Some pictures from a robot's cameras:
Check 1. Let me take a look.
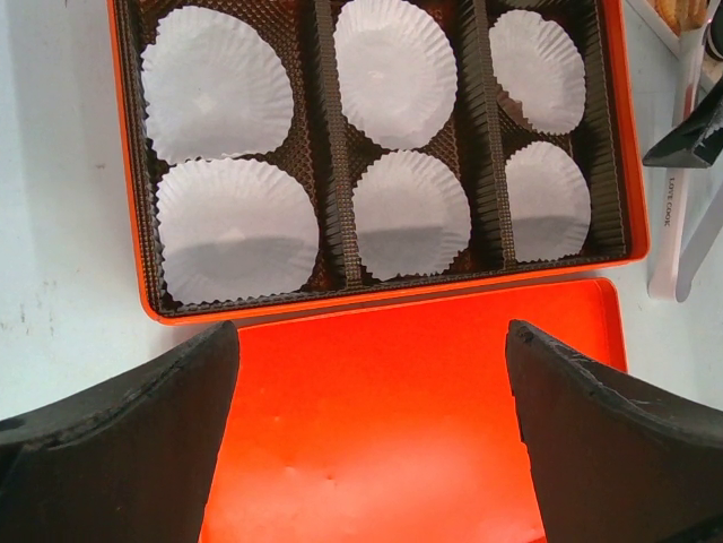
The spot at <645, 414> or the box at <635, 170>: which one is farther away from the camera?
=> box at <635, 170>
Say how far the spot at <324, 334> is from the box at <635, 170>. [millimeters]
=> 240
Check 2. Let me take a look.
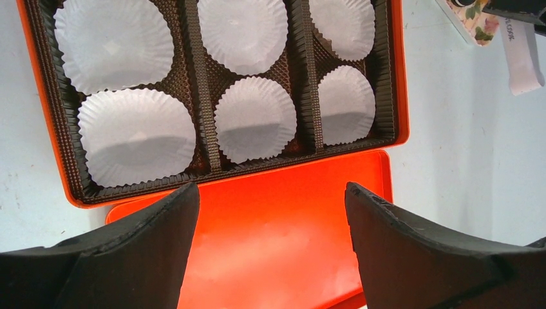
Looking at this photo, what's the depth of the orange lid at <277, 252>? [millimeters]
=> 318
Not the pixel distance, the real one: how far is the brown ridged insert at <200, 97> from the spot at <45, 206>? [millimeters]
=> 161
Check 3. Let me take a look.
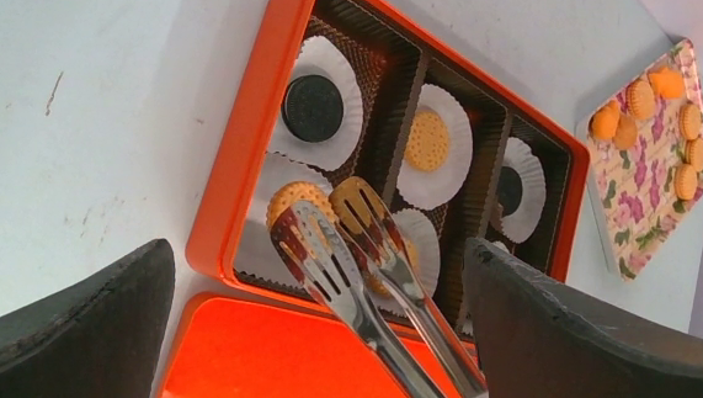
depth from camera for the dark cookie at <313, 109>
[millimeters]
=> 358
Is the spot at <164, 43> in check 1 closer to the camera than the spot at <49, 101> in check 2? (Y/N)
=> N
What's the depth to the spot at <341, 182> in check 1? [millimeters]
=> 269
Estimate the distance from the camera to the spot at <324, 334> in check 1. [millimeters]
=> 308
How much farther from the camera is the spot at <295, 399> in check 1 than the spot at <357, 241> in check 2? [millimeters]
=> 174
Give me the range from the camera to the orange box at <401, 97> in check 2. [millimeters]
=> 300
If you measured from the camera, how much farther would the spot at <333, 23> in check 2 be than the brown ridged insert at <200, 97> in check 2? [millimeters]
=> 81
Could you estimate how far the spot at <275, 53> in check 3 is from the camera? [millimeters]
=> 315
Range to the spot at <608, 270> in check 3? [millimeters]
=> 640
